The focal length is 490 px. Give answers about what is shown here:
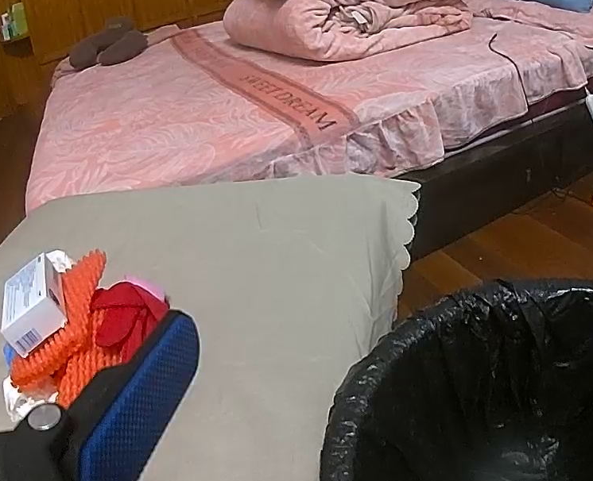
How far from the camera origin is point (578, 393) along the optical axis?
0.38 m

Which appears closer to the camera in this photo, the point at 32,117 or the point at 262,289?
the point at 262,289

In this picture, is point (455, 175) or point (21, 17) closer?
point (455, 175)

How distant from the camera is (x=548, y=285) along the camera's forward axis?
36.6cm

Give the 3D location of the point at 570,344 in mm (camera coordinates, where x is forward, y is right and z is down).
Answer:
(368, 231, 98)

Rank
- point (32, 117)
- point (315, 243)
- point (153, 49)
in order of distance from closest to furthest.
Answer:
point (315, 243), point (153, 49), point (32, 117)

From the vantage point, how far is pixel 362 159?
1039mm

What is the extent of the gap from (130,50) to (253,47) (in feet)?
2.06

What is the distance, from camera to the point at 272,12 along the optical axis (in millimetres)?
1268

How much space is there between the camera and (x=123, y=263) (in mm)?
561

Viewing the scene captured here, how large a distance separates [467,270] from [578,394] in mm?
813

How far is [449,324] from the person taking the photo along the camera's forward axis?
1.186 feet

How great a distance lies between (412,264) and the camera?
4.046 ft

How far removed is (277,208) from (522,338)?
1.088 ft

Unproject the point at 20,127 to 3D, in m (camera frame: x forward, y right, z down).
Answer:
(3.062, -2.047, -0.726)

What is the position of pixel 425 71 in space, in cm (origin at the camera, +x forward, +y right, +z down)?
(112.6, 31.3, -41.9)

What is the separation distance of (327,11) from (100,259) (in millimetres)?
1007

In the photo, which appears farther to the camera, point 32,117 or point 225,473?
point 32,117

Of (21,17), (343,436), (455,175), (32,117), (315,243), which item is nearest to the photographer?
(343,436)

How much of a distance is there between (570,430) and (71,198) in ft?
2.42

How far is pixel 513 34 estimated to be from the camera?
128.9 centimetres

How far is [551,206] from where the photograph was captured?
129.7cm

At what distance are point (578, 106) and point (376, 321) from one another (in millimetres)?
1174
